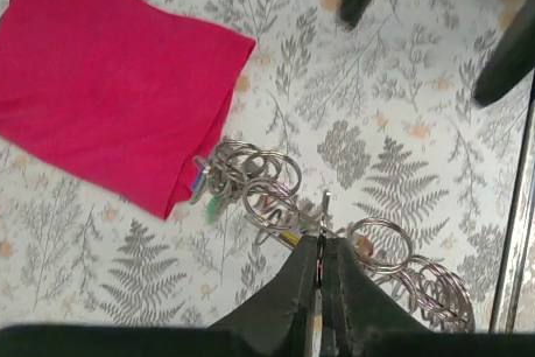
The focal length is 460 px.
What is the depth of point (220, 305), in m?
0.492
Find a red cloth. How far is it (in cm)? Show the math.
Position in the image: (110, 85)
Edges: (61, 167), (141, 1)
Span in pixels = √((141 − 61)² + (167 − 1)²) = 184 px
True span ≈ 21.4 cm
Depth = focal length × true span / span in pixels = 460 × 21.4 / 184 = 53.5 cm
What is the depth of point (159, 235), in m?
0.507
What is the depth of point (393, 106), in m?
0.501
